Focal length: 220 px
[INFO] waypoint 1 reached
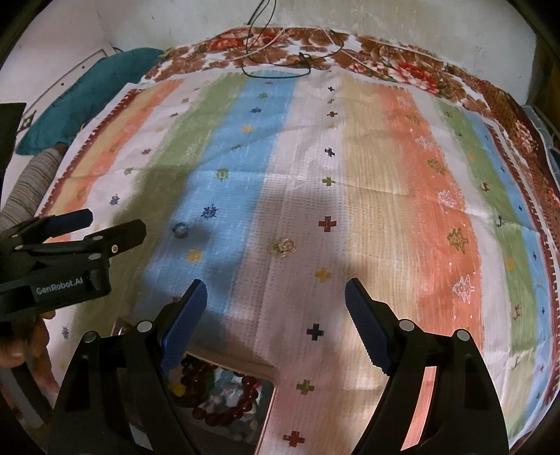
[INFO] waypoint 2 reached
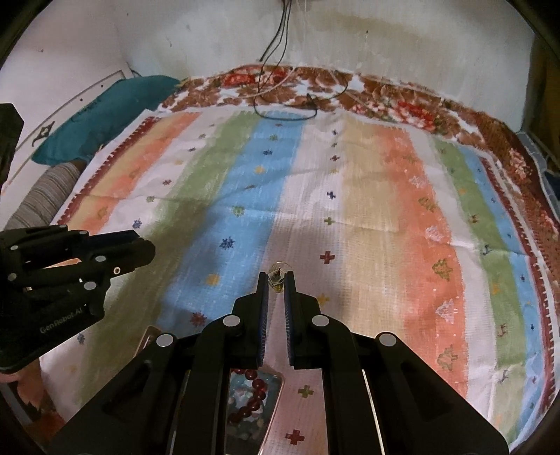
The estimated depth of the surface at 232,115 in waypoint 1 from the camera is 358 mm.
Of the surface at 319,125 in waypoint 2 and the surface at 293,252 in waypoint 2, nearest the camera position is the surface at 293,252 in waypoint 2.
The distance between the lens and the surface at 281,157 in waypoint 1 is 289 mm.
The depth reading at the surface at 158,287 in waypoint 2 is 258 mm.
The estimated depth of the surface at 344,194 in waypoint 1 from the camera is 252 mm.
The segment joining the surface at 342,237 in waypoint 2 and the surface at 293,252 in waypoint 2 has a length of 74 mm.
